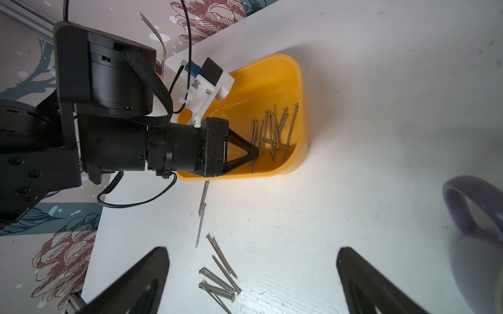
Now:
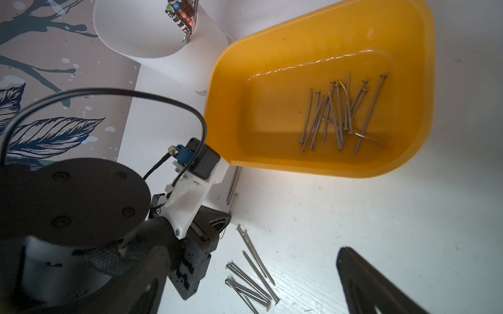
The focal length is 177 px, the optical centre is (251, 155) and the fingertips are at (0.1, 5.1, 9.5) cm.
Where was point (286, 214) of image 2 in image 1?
[242, 217]
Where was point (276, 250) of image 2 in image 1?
[237, 248]
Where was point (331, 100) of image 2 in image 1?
[266, 125]
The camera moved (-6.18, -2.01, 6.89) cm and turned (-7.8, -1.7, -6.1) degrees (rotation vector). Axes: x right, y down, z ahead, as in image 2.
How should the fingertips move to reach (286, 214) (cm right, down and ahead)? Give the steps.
In image 1: (242, 217)
Lens distortion: small
With the camera's turn undone = (242, 217) rotated by (7.8, 1.7, 6.1) degrees = (242, 190)
Shift in x = 242 - 286 = -44 px
Pixels from centre = 242 - 251 = -9 px
Depth = (focal length * move right - pixels from centre * move ahead) / shift = (177 * (-6.18) - (-9) * 6.89) / (-44) = (-1093.86 - (-62.01)) / (-44) = -1031.85 / (-44) = 23.5 cm
Right of the camera: about 4.7 cm
Down from the camera: about 7.4 cm
From the fingertips = (right, down, depth) - fingertips = (4.7, 7.4, 23.5) - (0.1, 5.1, 9.5) = (4.6, 2.3, 14.0) cm
Is that point where the fingertips would close? no
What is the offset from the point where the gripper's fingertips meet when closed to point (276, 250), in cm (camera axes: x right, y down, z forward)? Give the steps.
In image 1: (237, 248)
Lens distortion: small
With the camera's turn undone = (237, 248) rotated by (7.8, 1.7, 6.1) degrees = (235, 217)
Shift in x = 235 - 276 = -41 px
Pixels from centre = 235 - 251 = -16 px
Depth = (focal length * move right - pixels from centre * move ahead) / shift = (177 * (-6.18) - (-16) * 6.89) / (-41) = (-1093.86 - (-110.24)) / (-41) = -983.62 / (-41) = 24.0 cm
Right of the camera: about 3.4 cm
Down from the camera: about 12.2 cm
From the fingertips = (right, down, depth) - fingertips = (3.4, 12.2, 24.0) - (0.1, 5.1, 9.5) = (3.3, 7.1, 14.5) cm
Is that point where the fingertips would close? no
